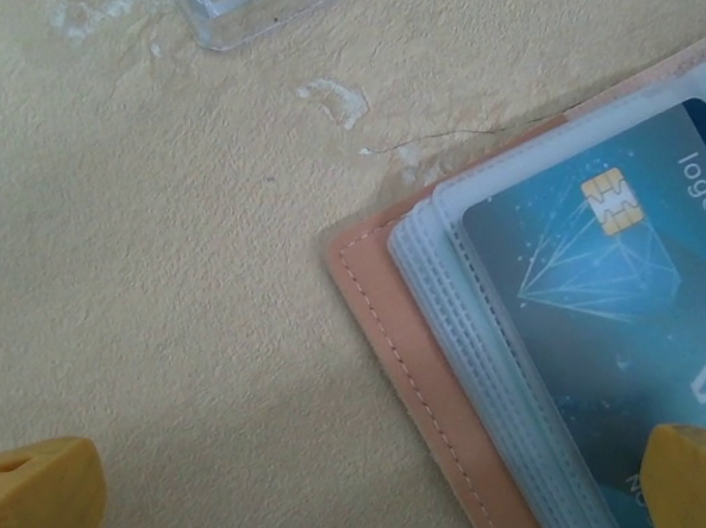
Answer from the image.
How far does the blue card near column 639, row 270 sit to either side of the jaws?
Right by 50 mm.
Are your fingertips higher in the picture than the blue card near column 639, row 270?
No.
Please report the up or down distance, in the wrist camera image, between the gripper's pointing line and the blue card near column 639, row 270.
Up by 26 mm.
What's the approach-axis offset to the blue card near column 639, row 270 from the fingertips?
About 19 mm.
